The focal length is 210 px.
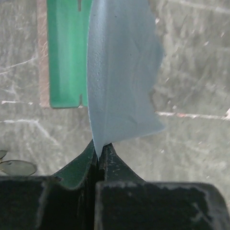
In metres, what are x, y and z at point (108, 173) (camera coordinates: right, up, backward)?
(-0.003, -0.023, -0.081)

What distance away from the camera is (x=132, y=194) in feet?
0.106

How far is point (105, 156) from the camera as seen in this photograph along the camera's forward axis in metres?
0.102

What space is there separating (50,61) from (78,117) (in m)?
0.109

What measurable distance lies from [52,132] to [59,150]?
33 mm

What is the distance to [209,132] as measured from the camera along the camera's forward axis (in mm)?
242

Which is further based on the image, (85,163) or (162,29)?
(162,29)

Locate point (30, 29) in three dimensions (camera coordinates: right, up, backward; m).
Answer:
(-0.153, 0.154, -0.370)

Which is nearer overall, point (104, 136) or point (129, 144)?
point (104, 136)

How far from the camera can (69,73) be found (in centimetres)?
29.4

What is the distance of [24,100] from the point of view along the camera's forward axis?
15.35 inches

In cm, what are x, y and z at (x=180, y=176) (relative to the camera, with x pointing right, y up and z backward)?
(8.2, -7.8, -26.2)

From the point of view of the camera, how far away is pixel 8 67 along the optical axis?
40.5 centimetres

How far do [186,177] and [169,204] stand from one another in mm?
249

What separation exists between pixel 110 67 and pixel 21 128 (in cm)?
33.3

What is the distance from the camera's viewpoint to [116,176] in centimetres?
7.9

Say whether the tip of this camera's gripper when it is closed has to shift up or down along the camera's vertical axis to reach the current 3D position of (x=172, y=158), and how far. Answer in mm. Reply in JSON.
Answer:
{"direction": "down", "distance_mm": 38}

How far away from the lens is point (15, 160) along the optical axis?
0.400 metres

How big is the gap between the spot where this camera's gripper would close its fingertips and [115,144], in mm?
156

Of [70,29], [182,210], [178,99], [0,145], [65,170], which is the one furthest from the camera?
[0,145]

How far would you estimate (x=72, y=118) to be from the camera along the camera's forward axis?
33.7 centimetres

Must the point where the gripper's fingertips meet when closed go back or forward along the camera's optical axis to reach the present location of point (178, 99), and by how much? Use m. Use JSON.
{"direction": "forward", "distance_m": 0.107}

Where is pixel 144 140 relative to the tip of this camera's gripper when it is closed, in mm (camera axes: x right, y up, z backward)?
(50, -16, -132)

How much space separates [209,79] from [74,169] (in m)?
0.208

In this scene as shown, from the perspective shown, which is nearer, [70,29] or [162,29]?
[162,29]

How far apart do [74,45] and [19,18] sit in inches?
6.57

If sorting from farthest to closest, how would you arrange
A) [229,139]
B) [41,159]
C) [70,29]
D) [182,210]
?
[41,159] > [70,29] > [229,139] > [182,210]
